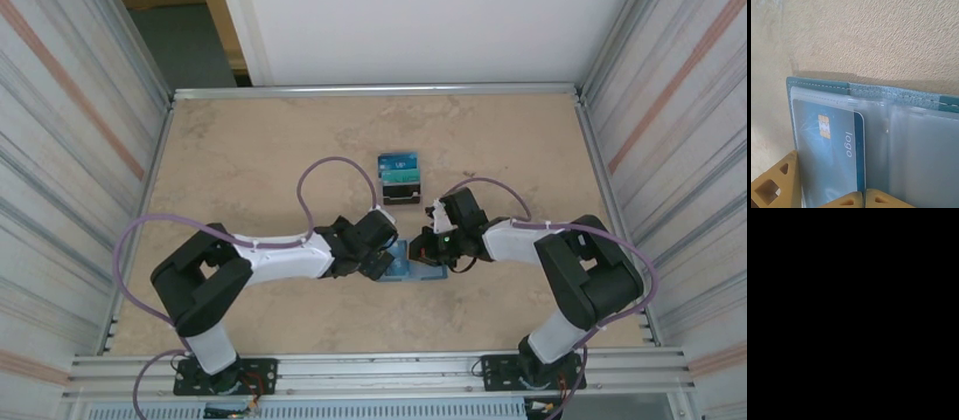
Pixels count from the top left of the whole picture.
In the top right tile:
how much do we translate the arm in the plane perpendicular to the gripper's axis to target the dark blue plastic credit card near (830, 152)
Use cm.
Go 1.8 centimeters to the left and 1.1 centimeters up.
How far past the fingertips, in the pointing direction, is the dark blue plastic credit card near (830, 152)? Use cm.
Something like 2.1 centimeters.
